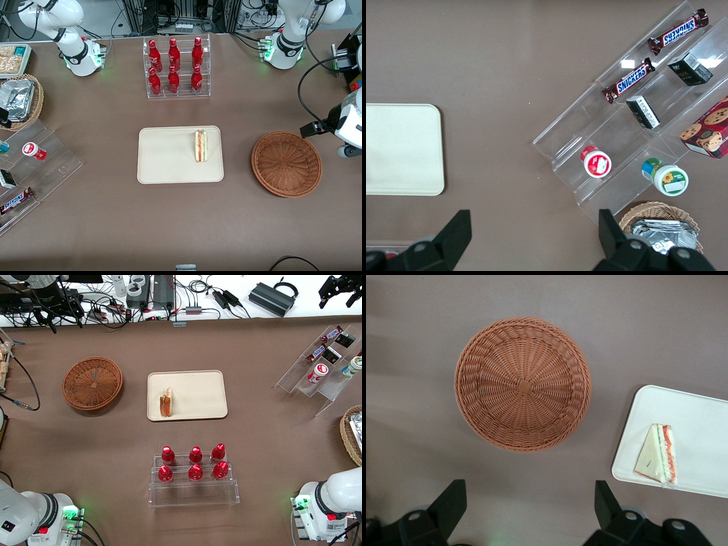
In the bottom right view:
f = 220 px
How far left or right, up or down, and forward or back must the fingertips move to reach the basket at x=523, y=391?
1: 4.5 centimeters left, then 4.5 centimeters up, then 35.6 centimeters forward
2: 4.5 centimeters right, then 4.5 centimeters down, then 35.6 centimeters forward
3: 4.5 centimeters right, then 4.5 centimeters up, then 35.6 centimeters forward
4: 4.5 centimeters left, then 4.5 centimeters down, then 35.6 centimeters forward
1

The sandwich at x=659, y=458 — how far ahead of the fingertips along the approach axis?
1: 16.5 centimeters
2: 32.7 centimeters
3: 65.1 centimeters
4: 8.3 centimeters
2

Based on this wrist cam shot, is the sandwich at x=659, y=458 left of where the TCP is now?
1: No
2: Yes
1

